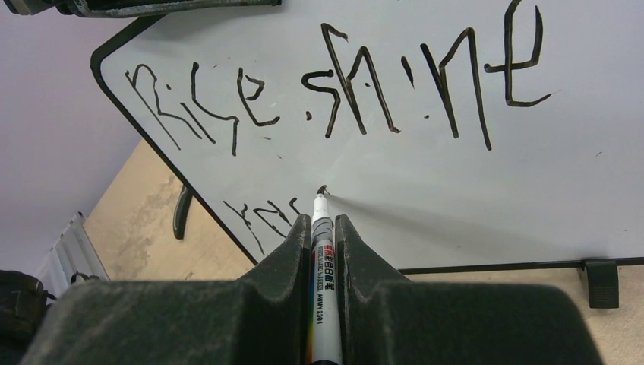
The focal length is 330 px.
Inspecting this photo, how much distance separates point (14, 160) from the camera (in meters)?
0.529

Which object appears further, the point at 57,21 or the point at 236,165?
the point at 57,21

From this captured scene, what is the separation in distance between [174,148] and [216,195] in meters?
0.041

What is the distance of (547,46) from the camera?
0.121 m

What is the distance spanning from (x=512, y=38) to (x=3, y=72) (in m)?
0.675

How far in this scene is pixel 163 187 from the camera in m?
0.493

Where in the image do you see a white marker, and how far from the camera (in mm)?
[322,262], 112 mm

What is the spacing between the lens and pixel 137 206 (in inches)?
20.09

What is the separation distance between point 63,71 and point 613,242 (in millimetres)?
721

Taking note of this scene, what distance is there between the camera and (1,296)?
32.2 cm

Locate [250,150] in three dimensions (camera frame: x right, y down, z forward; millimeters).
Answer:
(-46, -21, 193)

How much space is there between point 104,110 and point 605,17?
693 mm

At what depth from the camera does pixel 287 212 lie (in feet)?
0.729

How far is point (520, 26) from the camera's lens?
0.389ft

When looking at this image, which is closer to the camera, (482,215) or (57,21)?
(482,215)

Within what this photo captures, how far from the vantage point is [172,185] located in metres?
0.483

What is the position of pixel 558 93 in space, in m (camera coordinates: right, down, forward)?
(0.092, -0.037, 0.131)

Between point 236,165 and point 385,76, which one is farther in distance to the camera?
point 236,165
